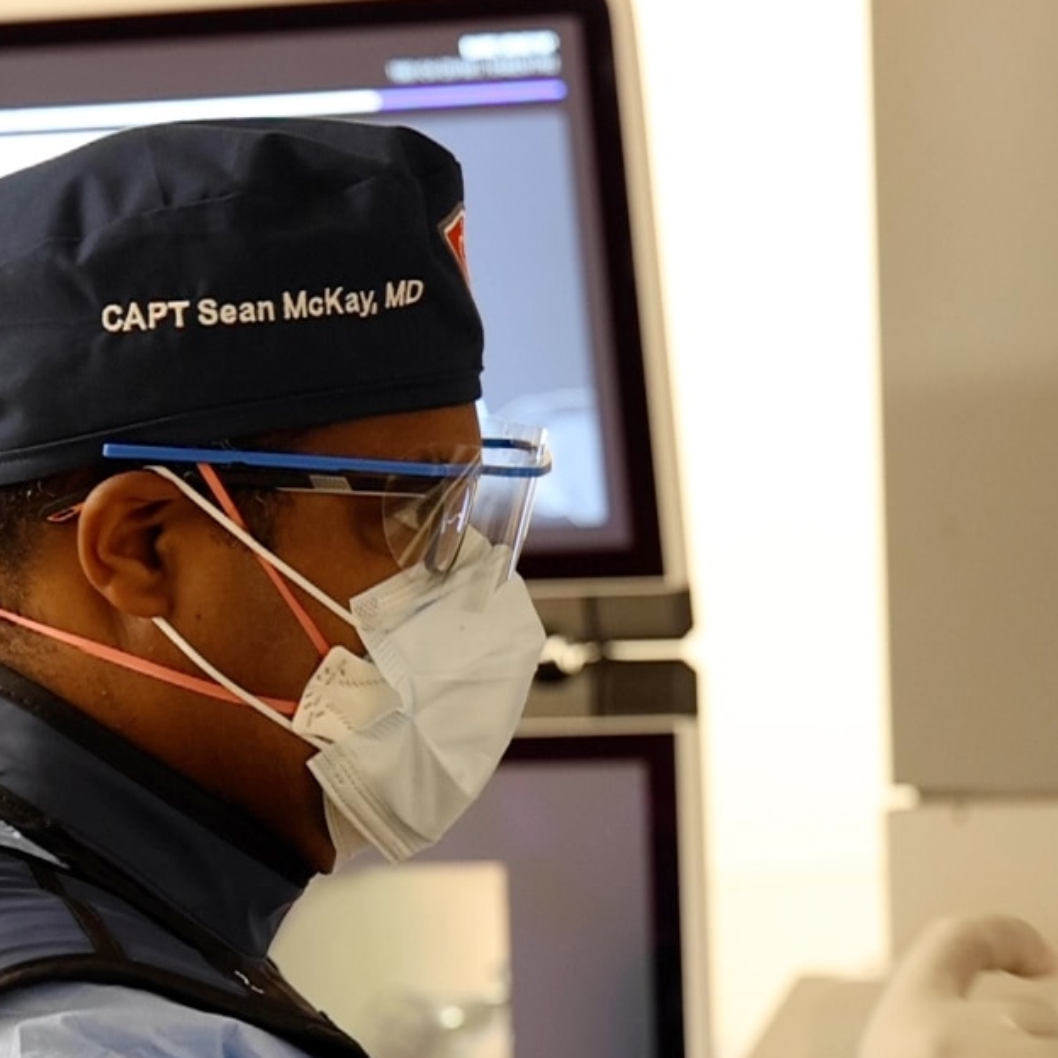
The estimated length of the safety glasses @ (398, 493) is 0.5 feet.
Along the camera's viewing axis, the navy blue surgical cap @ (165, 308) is 4.6 feet out.
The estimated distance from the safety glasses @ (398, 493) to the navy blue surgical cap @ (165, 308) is 0.4 feet.
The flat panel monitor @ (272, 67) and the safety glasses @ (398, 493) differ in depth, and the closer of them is the safety glasses.
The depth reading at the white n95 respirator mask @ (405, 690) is 4.9 feet.
